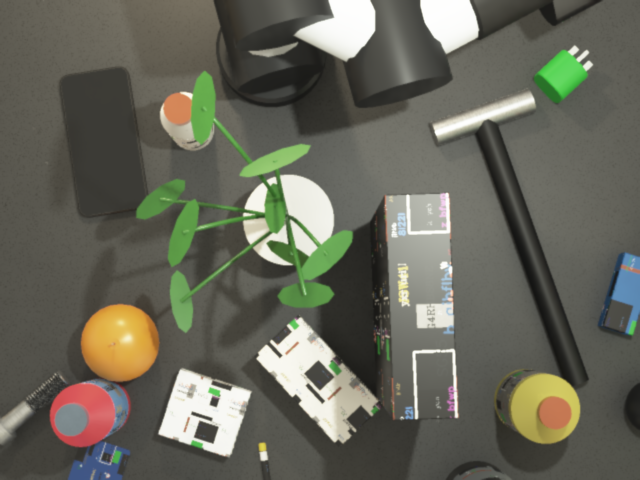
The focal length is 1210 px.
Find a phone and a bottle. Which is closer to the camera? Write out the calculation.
Phone: at (103, 141), depth ≈ 129.3 cm
Bottle: at (89, 411), depth ≈ 114.2 cm
Comparison: 114.2 < 129.3
Answer: bottle
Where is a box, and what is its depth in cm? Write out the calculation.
Location: (623, 296)
Endpoints: (615, 330), (637, 256)
Size in pixels = √((637 − 615)² + (330 − 256)²) = 77 px
Actual size ≈ 8.1 cm
Depth = focal length × actual size / size in pixels = 1210 × 8.1 / 77 = 127.3 cm
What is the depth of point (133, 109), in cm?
129.6
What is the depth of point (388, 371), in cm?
104.1
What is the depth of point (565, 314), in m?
1.271
